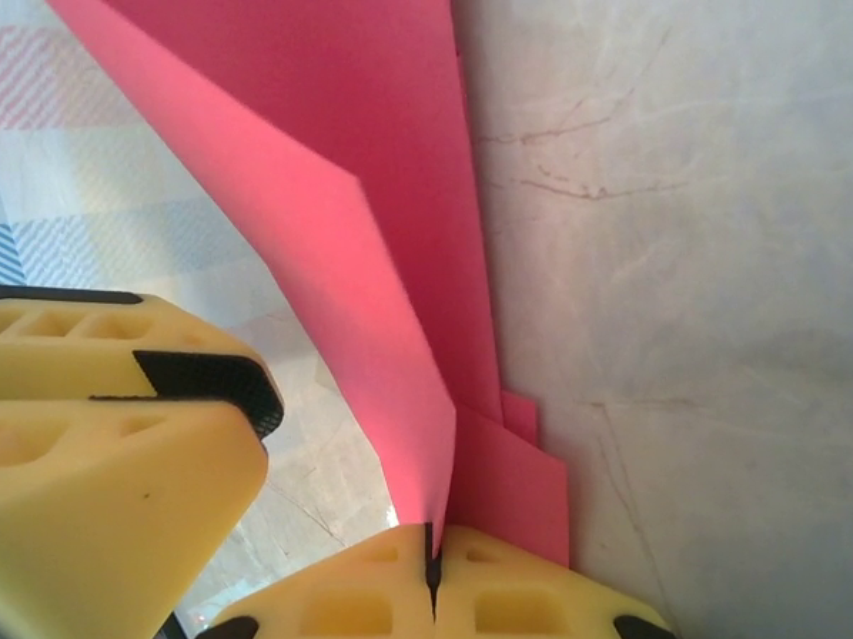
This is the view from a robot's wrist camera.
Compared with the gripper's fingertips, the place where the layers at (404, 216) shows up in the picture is higher.
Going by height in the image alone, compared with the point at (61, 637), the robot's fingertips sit higher.
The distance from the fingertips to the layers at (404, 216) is 2.2 inches.
